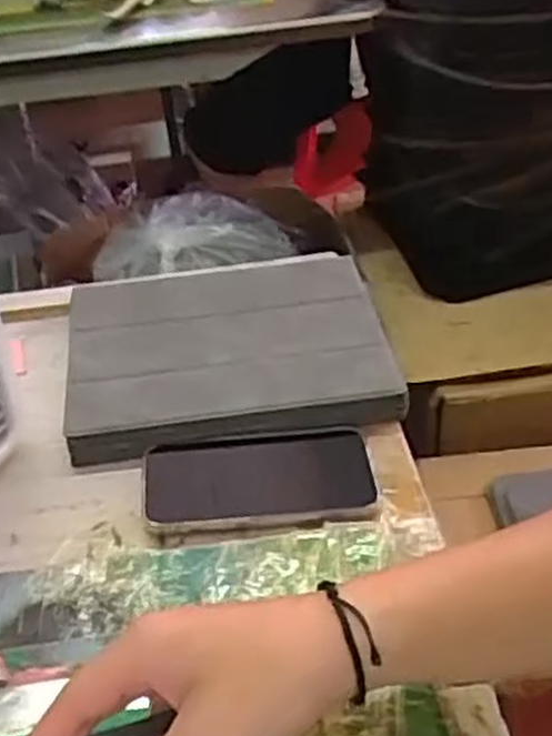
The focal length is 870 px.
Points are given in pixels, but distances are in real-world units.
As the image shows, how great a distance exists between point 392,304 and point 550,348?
0.233 metres

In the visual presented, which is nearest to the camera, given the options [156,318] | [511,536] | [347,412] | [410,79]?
[511,536]

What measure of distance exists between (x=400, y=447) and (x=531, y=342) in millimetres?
747

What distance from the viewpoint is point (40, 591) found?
1.630 ft

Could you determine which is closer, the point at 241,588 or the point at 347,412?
the point at 241,588

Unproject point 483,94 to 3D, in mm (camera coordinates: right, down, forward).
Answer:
(305, -402, 1303)

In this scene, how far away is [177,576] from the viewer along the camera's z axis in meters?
0.501

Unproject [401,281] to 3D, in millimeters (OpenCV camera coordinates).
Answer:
(199, -138, 1402)

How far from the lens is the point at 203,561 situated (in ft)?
1.669

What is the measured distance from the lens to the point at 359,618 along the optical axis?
372mm

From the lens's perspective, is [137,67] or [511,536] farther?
[137,67]

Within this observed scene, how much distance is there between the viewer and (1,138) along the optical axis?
5.888ft

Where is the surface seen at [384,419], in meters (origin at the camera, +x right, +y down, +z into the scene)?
(0.074, 0.035, 0.604)

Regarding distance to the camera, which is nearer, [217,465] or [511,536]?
[511,536]

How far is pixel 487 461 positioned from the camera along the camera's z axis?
1118 millimetres

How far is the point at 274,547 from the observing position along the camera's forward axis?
1.687 feet

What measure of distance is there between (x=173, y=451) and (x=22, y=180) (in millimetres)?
1493

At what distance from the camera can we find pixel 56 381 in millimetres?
669

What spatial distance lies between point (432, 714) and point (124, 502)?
229 millimetres

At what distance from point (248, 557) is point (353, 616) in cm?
14.4

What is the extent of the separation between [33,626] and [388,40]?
1.020 meters

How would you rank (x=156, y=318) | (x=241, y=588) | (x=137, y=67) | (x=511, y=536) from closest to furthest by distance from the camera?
(x=511, y=536)
(x=241, y=588)
(x=156, y=318)
(x=137, y=67)

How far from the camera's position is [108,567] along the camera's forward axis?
50.6 centimetres
